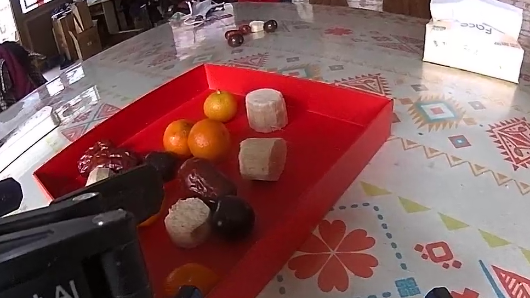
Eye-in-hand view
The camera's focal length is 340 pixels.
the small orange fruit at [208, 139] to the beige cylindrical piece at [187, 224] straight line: 80 millimetres
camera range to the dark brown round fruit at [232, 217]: 199 millimetres
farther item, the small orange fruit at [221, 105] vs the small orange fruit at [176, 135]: the small orange fruit at [221, 105]
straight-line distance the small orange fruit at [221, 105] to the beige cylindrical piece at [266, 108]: 51 millimetres
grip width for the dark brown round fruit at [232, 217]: 27 millimetres
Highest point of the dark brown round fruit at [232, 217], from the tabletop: 25 millimetres
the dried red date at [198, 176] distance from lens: 220 millimetres
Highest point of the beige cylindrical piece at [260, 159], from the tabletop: 35 millimetres
